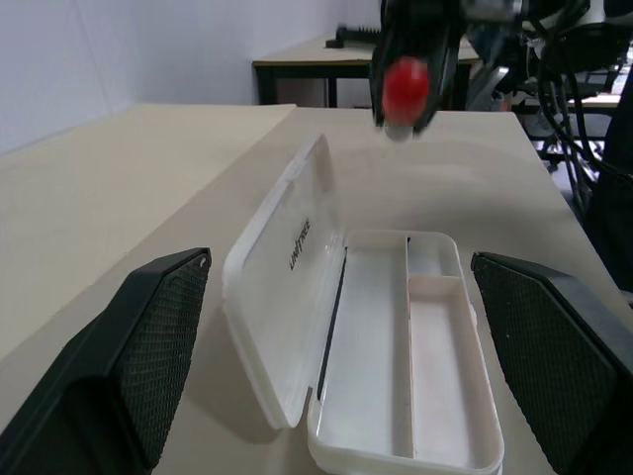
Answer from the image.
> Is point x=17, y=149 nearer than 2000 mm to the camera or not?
yes
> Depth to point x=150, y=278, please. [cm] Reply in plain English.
Measured from the camera, point x=150, y=278 is 7.5 cm away.
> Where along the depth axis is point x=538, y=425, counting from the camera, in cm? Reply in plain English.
In camera coordinates, point x=538, y=425 has a depth of 7.3 cm.
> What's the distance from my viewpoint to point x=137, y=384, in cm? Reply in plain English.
The depth of point x=137, y=384 is 6.3 cm.
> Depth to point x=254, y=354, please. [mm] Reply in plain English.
Point x=254, y=354 has a depth from the camera of 152 mm.
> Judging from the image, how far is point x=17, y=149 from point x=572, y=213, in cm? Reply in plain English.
Measured point to point, point x=17, y=149 and point x=572, y=213 are 78.3 cm apart.
